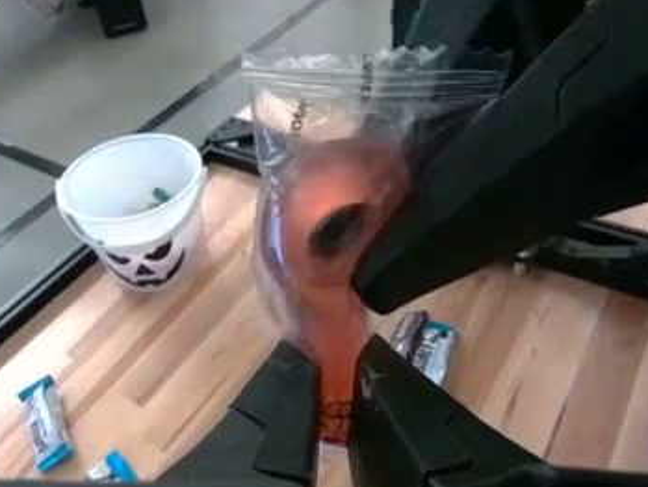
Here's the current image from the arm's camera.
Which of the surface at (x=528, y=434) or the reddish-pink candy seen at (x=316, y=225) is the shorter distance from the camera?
the reddish-pink candy seen at (x=316, y=225)
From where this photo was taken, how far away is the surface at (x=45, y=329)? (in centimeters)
60.4 cm
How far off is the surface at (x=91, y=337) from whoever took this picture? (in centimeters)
59.2 cm
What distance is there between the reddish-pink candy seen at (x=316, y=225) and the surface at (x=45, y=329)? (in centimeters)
59.4 cm
